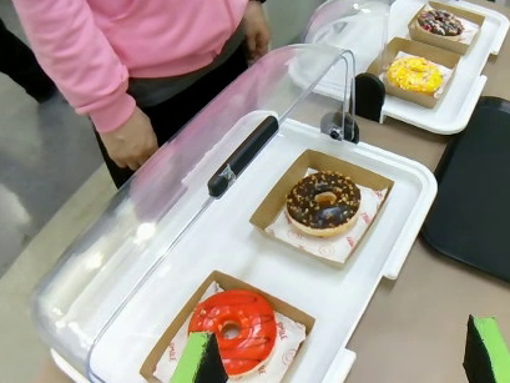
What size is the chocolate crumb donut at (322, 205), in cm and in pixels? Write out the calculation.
Real size ~ 9.0 cm
Edge pixels: (286, 203), (359, 203)
Size in the image = 359 - 286 = 73 px
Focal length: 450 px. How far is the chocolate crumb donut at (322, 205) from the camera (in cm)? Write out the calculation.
Depth = focal length * real size / size in the image = 450 * 9.0 / 73 = 55.5 cm
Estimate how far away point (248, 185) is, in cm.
60.5
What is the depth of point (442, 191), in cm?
60.3
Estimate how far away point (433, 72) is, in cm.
72.3
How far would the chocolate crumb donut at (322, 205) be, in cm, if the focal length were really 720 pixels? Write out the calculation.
Depth = focal length * real size / size in the image = 720 * 9.0 / 73 = 88.8 cm
